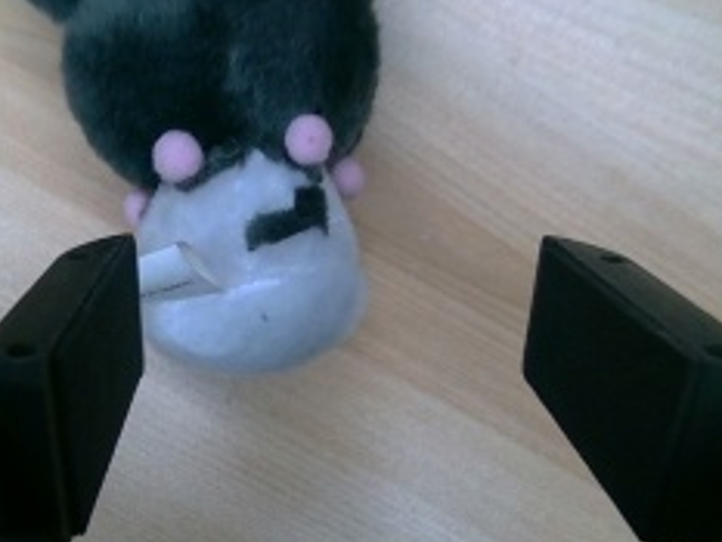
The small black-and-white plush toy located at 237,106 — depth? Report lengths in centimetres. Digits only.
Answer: 13.5
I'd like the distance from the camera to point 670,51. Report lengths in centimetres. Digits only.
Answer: 19.1
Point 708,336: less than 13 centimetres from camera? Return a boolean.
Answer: True
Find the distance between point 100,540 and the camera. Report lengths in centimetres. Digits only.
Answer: 18.7
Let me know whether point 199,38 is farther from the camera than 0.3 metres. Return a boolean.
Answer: False
